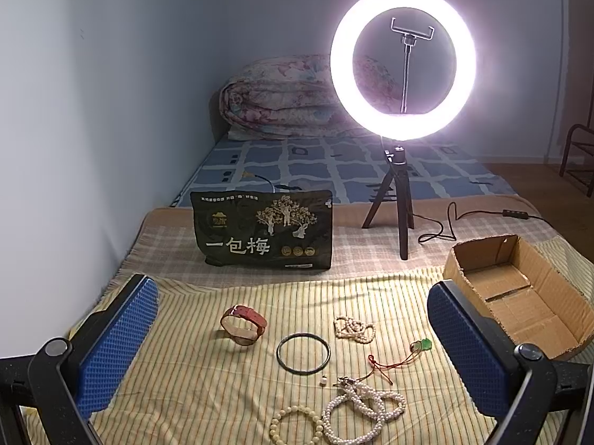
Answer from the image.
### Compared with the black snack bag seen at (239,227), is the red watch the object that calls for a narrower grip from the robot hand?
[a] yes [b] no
a

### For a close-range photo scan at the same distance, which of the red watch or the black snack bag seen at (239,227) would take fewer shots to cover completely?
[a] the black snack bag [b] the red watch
b

